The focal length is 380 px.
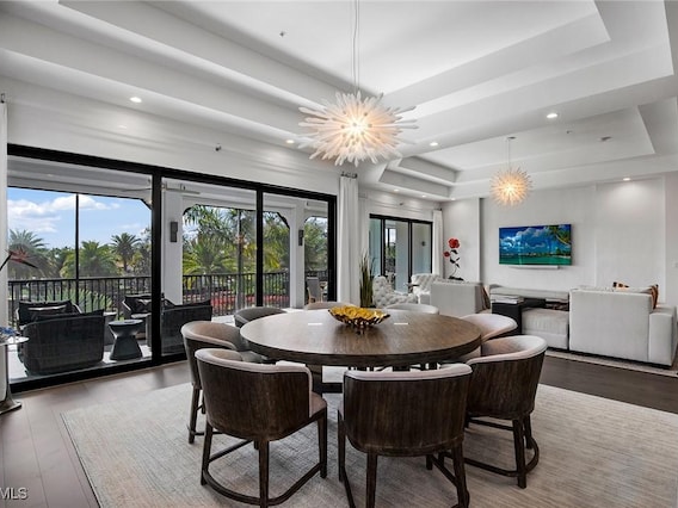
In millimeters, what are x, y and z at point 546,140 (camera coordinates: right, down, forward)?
(3690, -2037, 6829)

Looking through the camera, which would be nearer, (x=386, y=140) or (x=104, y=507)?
(x=104, y=507)

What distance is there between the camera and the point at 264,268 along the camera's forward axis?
5.84 meters

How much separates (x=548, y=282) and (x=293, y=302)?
240 inches

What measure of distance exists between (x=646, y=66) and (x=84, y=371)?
635 cm

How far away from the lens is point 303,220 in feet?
22.0

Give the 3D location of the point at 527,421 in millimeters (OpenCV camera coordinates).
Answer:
(1224, 1095, 2491)

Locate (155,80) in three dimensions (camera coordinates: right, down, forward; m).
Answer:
(-1.83, -1.73, 3.67)

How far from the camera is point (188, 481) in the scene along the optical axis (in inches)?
85.2

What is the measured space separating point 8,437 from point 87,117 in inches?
117

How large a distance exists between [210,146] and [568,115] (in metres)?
4.37

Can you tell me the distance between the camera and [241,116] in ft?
14.5

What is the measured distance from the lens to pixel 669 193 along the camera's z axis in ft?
24.0

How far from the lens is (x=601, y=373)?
426cm

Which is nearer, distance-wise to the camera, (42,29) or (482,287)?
(42,29)

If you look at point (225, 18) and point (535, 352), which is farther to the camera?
point (225, 18)

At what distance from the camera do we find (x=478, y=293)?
18.4 feet

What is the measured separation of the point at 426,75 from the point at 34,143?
4155 millimetres

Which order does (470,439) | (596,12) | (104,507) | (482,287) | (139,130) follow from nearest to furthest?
(104,507)
(470,439)
(596,12)
(139,130)
(482,287)

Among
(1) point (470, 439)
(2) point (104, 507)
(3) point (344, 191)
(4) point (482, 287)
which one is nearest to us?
(2) point (104, 507)

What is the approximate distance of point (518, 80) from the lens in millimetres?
4363

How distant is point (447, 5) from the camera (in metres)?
3.15

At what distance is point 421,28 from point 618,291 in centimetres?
391
